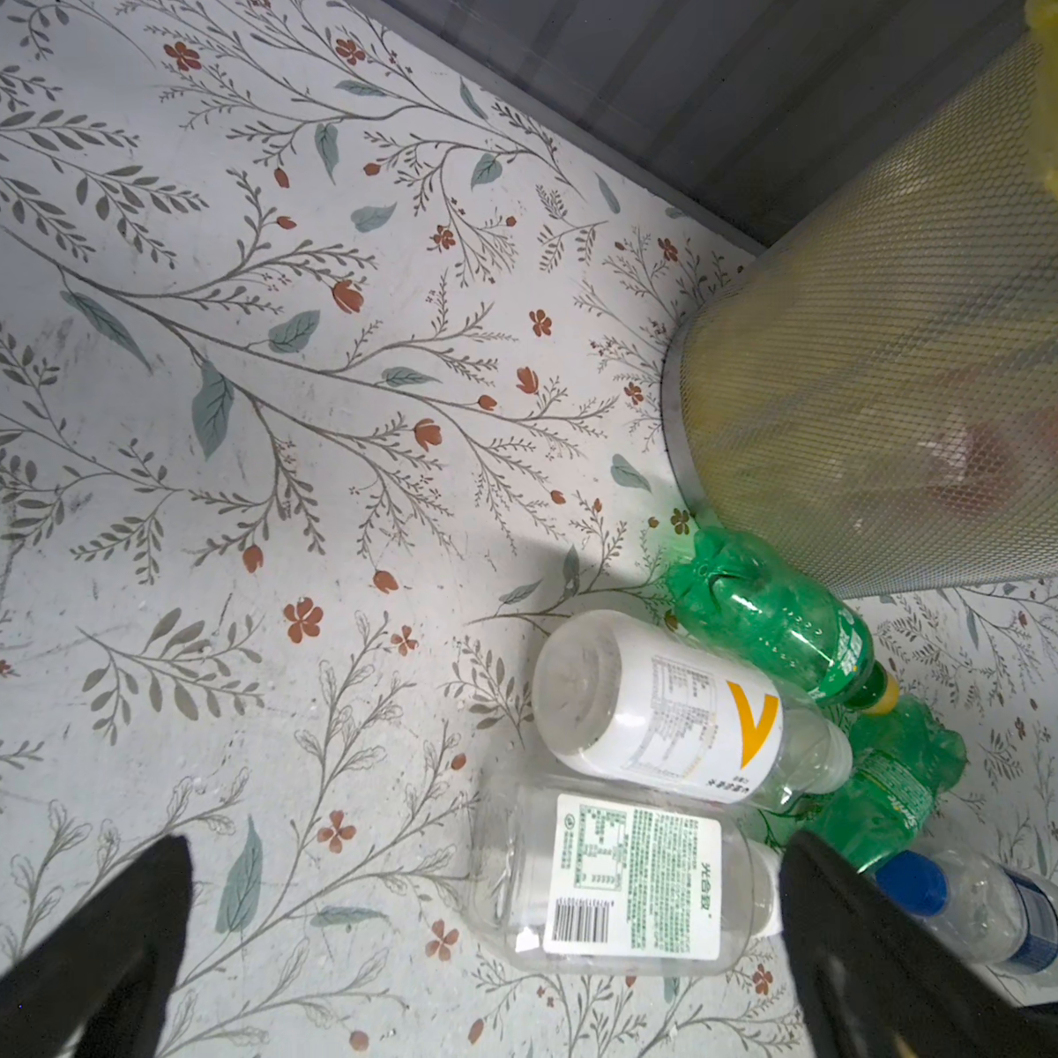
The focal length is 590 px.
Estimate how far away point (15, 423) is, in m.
0.215
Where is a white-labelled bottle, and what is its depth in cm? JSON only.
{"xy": [661, 714], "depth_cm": 23.8}
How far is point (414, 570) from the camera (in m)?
0.277
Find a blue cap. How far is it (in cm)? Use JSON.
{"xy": [914, 883], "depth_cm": 33.5}
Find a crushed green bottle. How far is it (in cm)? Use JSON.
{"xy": [749, 604], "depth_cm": 30.8}
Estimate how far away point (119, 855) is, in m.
0.201
